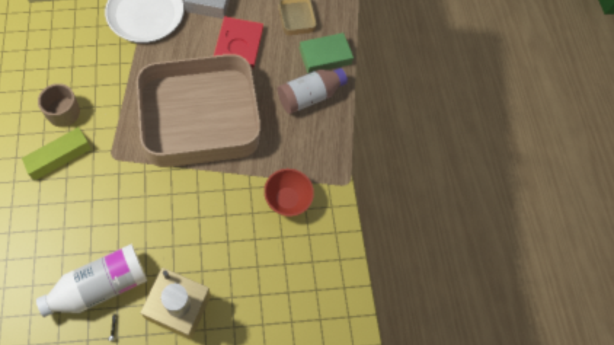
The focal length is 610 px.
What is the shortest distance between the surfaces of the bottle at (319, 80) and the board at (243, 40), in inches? 2.7
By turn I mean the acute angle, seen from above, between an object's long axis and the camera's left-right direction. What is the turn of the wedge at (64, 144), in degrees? 35
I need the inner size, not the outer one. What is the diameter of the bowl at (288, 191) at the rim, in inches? 2.9
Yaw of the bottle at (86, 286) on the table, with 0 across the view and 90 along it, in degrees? 28
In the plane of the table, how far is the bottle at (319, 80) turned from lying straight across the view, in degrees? 27
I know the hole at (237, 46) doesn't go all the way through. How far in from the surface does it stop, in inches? 0.2
